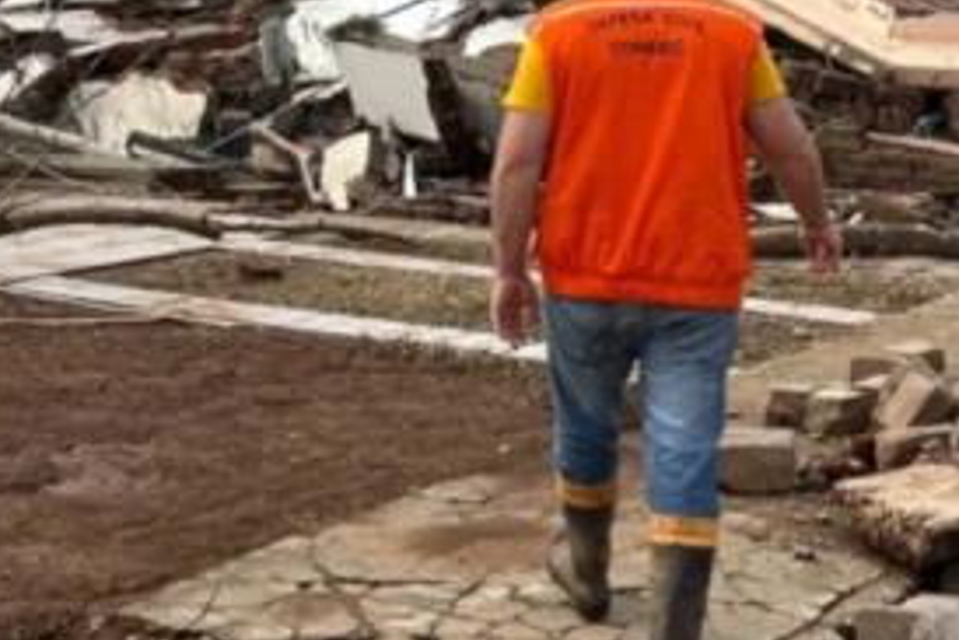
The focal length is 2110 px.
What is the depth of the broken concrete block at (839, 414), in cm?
634.8
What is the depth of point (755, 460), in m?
5.988
